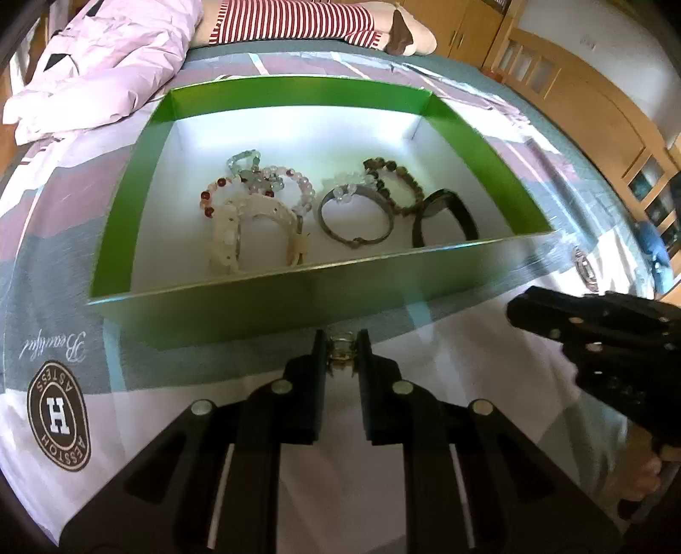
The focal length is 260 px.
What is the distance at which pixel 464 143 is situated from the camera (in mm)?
212

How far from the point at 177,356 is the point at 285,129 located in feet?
0.731

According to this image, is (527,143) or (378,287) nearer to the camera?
(378,287)

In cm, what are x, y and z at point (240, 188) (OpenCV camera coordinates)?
(-8.0, -6.6, 19.4)

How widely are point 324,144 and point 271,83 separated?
8.4cm

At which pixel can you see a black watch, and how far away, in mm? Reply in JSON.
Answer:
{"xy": [445, 217], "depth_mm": 222}

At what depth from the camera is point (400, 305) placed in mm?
168

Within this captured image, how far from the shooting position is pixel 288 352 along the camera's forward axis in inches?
5.59

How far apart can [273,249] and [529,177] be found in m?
0.425

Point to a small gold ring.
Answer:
(340, 347)

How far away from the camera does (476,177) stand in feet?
0.687

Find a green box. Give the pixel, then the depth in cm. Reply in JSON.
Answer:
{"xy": [238, 307], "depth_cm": 10.2}

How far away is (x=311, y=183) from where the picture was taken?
0.695 ft

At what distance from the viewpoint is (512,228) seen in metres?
0.182

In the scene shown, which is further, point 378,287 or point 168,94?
point 168,94

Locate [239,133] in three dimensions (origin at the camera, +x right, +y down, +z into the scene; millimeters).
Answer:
(-99, -135, 218)

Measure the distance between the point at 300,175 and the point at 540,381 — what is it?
0.271 metres

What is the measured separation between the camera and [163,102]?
14.1cm

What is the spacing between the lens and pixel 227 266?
0.130 meters

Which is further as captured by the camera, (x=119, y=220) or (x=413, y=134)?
(x=413, y=134)

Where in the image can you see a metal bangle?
(355, 219)
